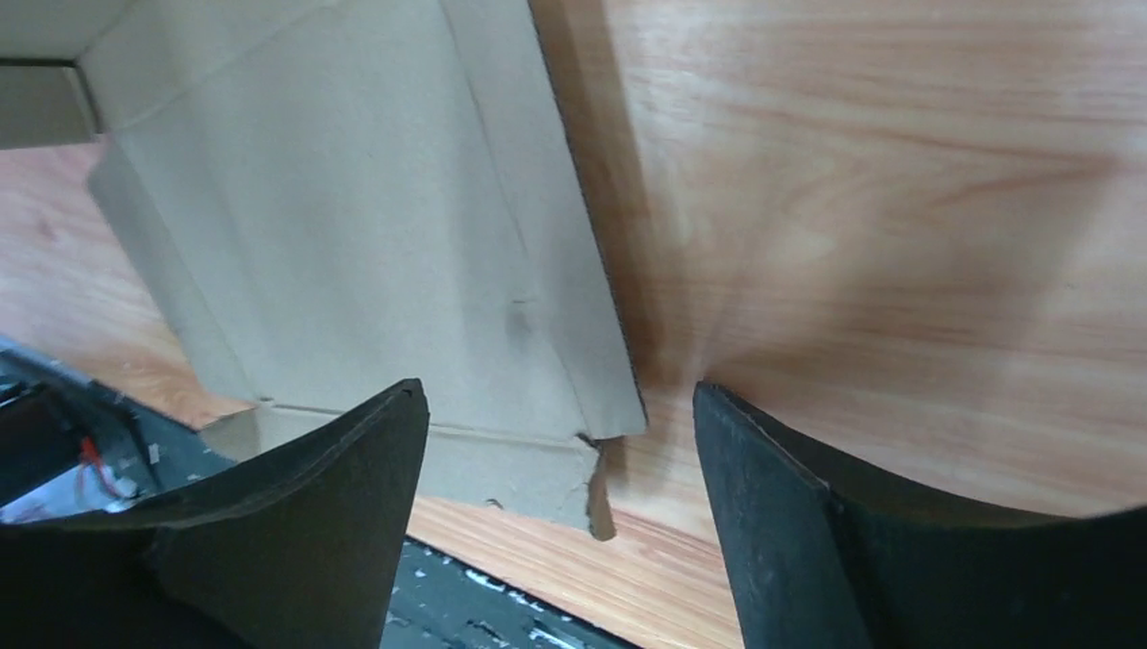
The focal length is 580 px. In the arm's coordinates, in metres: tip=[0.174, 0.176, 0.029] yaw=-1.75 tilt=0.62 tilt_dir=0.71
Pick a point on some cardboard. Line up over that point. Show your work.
Cardboard: at (336, 189)
Spot straight below the gripper: (577, 359)
Offset right in the picture ≈ -0.085 m
Offset up in the picture ≈ 0.037 m
Picture right, in the arm's axes = (cos(yaw), sin(yaw)) = (cos(-1.75), sin(-1.75)) = (-0.178, -0.984)
Picture up, in the arm's axes = (-sin(yaw), cos(yaw)) = (0.984, -0.178)
Move = offset right × picture right + offset up × picture up = -0.085 × (-0.178, -0.984) + 0.037 × (0.984, -0.178) = (0.052, 0.077) m
New position = tip + move = (0.174, 0.176) + (0.052, 0.077) = (0.226, 0.253) m
Length of the move = √(0.052² + 0.077²) = 0.093 m
Lined up already (within 0.02 m)? 0.093 ≥ 0.02, so no
